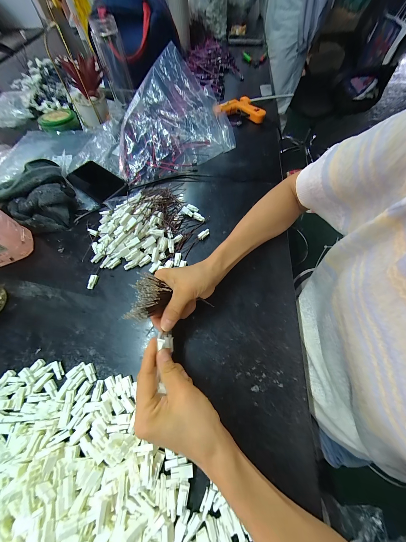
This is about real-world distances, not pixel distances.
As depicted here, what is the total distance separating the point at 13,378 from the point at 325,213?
524 mm

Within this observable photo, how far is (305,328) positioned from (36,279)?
0.497 metres

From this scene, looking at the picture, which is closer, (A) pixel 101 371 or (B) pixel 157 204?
(A) pixel 101 371

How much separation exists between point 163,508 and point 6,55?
2781 mm

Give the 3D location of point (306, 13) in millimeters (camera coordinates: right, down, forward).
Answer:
(482, -1206, 896)

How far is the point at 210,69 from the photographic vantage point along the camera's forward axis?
694mm

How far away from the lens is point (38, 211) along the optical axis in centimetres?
38.7

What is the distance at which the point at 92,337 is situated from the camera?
29.5 cm

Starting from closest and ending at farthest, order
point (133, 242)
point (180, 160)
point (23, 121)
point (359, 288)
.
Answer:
point (359, 288)
point (133, 242)
point (180, 160)
point (23, 121)

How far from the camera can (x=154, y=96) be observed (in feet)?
1.320

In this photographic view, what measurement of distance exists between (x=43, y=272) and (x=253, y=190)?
17.82 inches

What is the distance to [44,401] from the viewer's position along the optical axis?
0.253 meters

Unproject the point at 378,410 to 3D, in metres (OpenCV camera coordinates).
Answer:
(0.175, 0.139, 0.190)

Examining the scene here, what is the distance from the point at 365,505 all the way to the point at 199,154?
1331 mm

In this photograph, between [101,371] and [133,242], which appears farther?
[133,242]

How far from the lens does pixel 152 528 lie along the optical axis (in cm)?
19.2

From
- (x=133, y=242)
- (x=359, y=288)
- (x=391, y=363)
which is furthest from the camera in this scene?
(x=133, y=242)

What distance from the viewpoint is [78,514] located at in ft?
0.650

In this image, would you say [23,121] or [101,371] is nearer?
[101,371]

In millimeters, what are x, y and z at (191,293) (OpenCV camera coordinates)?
(-14, 29, 247)

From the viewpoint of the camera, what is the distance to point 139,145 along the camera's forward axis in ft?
1.442

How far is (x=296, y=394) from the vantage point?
0.250 metres

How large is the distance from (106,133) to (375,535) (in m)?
1.550
